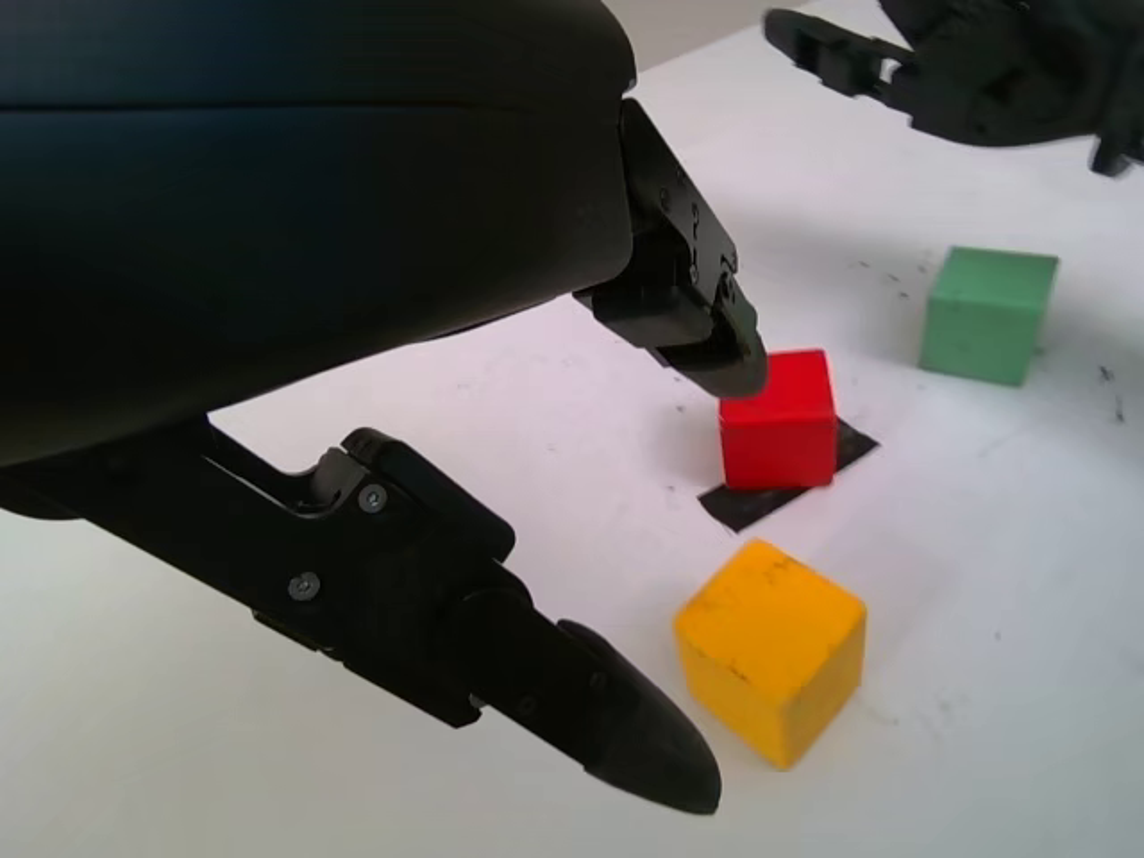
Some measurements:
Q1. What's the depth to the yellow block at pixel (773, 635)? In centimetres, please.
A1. 22

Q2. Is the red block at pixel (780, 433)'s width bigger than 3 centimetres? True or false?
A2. true

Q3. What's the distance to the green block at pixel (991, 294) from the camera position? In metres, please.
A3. 0.31

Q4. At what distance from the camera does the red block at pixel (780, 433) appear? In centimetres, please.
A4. 30

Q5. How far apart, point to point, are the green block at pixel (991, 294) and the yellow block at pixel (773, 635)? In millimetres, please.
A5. 198

